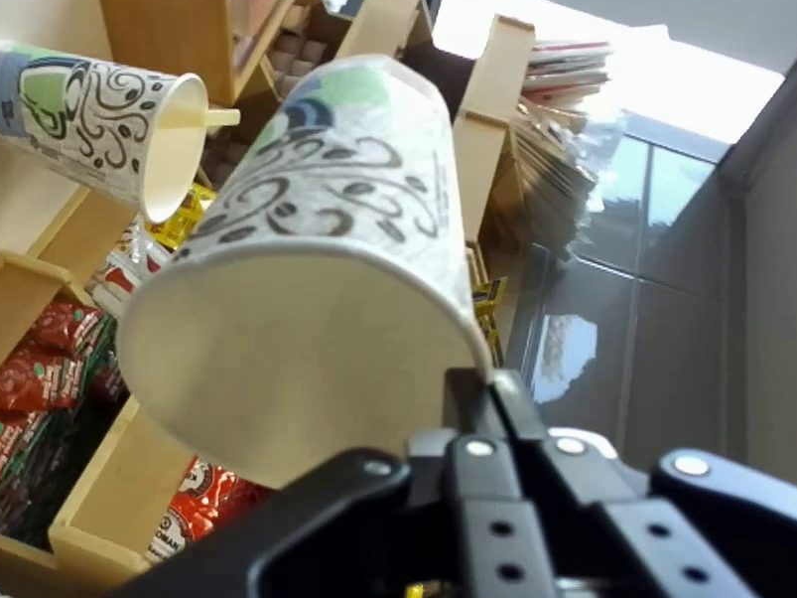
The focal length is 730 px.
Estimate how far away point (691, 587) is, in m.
0.085
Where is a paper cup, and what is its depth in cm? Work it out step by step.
Location: (94, 115)
Edges: (76, 180), (97, 59)
Size in the image = √((97 − 76)² + (180 − 59)²) = 123 px
Physical size ≈ 6.6 cm
Distance = focal length × physical size ÷ size in the image = 730 × 6.6 ÷ 123 = 39.2 cm
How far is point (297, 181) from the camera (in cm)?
16.3
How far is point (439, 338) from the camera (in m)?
0.160
